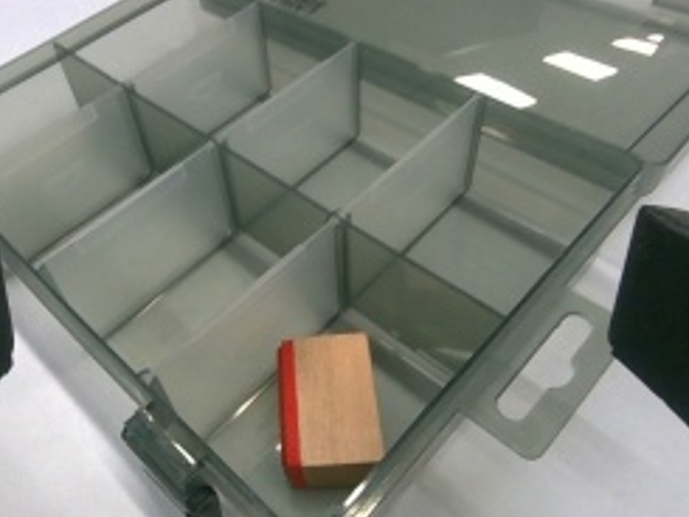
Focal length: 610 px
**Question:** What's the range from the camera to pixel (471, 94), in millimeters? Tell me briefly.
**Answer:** Around 188mm.

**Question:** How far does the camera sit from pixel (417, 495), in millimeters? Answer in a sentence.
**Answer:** Its depth is about 156mm.

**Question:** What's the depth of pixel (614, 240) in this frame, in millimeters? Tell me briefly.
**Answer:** Depth: 206mm.

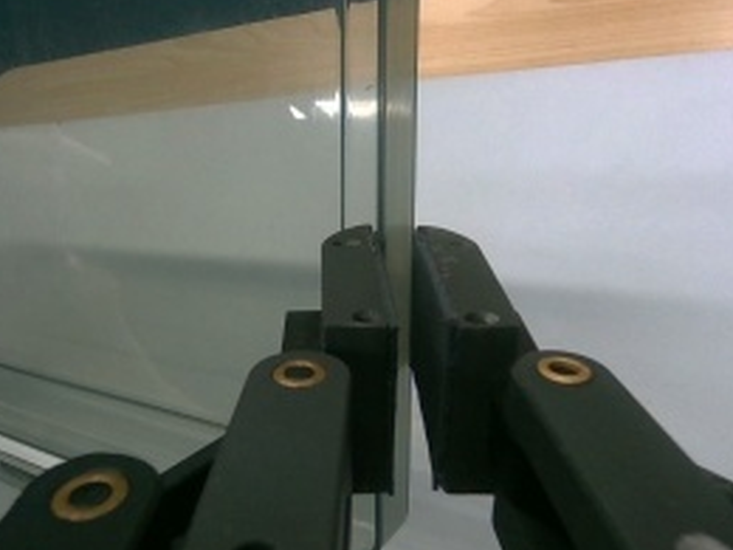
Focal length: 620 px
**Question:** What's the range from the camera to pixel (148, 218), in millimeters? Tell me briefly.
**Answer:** Around 173mm.

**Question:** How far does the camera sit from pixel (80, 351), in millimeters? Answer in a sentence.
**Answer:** Its depth is about 191mm.

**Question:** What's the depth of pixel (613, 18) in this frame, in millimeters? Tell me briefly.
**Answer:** Depth: 259mm.

